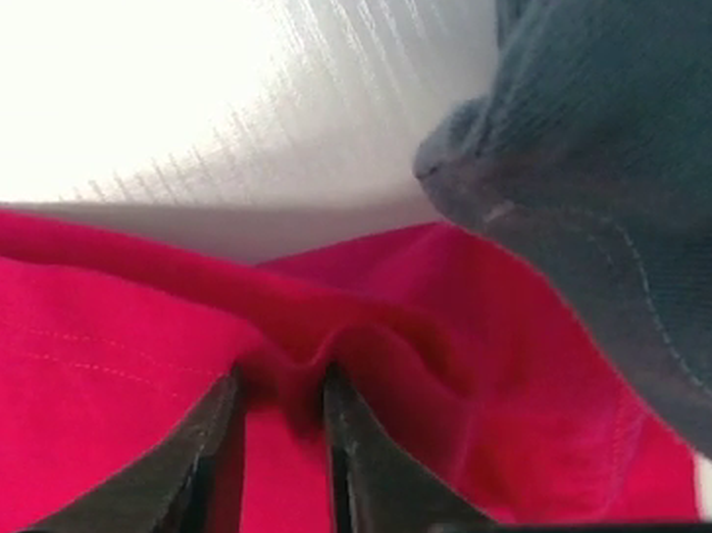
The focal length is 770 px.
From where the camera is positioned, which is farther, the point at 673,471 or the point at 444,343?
the point at 673,471

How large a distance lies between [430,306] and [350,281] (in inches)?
0.80

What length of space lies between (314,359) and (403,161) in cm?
4.5

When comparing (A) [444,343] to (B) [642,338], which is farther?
(A) [444,343]

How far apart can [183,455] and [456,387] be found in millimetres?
71

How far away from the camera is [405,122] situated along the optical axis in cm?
16.0

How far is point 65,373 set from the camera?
17.3 centimetres

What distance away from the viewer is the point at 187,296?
161 mm

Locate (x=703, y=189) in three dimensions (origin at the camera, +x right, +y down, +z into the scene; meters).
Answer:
(0.030, -0.007, 0.067)

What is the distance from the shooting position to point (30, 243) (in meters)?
0.167

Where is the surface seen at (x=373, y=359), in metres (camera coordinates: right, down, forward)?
(0.003, 0.019, 0.154)

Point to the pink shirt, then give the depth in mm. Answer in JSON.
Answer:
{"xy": [55, 357], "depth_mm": 172}

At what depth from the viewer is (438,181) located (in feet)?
0.302

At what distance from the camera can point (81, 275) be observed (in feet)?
0.534

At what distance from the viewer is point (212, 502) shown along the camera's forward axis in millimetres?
91

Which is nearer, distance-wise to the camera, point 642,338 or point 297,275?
point 642,338

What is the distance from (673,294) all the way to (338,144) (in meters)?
0.094

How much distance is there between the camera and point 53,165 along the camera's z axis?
170 mm
